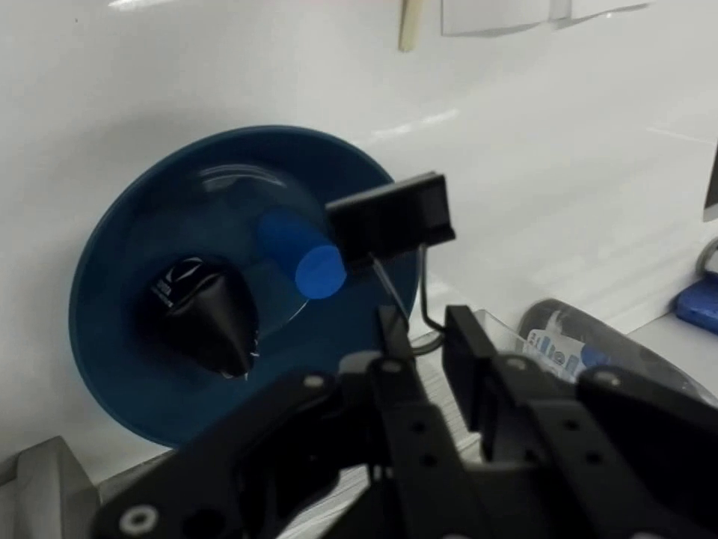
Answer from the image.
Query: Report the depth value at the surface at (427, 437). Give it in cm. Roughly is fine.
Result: 9cm.
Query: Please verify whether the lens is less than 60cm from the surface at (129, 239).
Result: Yes.
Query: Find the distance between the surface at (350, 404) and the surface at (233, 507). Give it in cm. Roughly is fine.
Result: 4cm.
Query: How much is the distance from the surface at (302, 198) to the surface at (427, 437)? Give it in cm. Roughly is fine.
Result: 24cm.
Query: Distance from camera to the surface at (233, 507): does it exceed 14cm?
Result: No.
